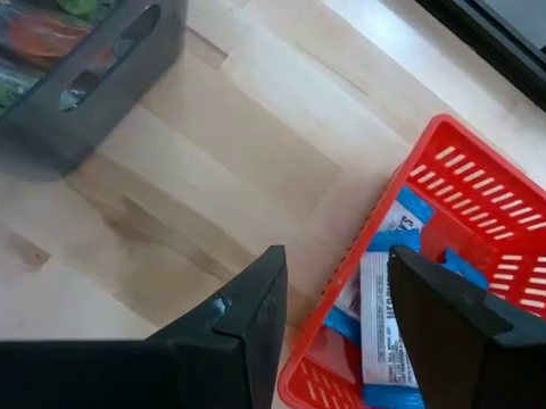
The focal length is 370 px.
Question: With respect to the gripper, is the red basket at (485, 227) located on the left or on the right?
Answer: right

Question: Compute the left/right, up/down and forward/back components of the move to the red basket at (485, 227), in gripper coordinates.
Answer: right 9.9cm; down 4.3cm; forward 11.8cm

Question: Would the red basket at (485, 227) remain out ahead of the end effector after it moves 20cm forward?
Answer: no

